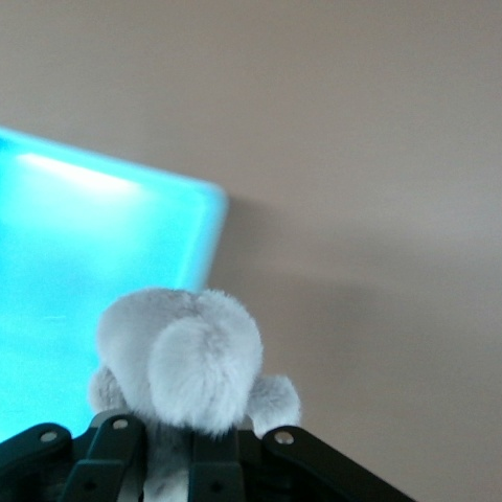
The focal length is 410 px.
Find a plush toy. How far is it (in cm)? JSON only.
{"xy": [180, 350], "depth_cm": 11.9}
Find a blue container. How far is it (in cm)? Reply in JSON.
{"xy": [5, 234], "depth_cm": 37.4}
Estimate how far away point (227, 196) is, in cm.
35.5
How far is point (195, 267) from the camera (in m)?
0.367
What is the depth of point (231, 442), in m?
0.110
